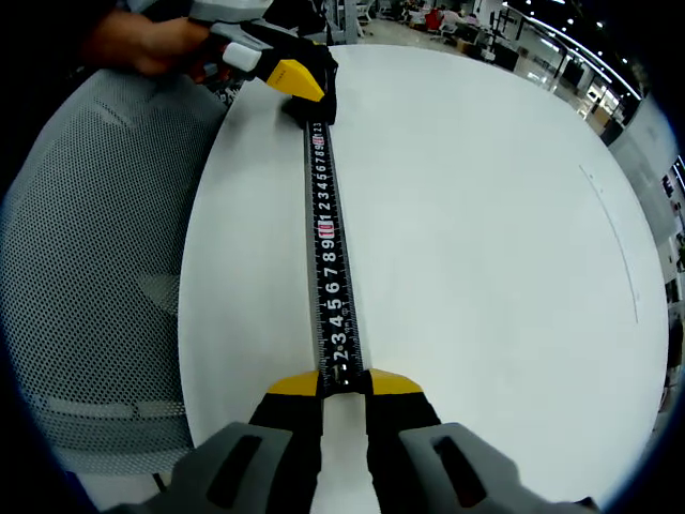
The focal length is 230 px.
Camera distance of point column 440, row 408?
A. 115 mm
B. 54 mm
C. 244 mm
D. 25 mm
A
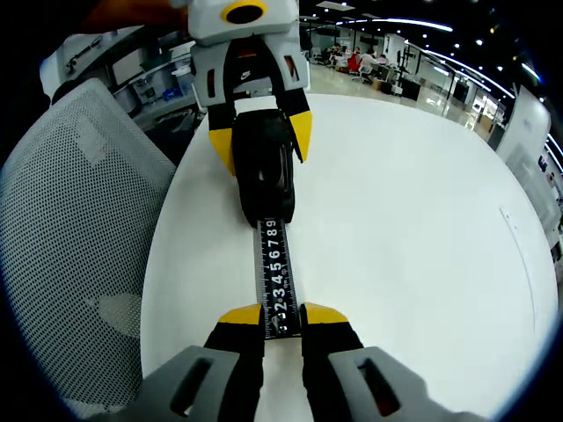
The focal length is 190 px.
Camera distance of point column 405, row 258?
A. 382 mm
B. 234 mm
C. 143 mm
D. 88 mm
C
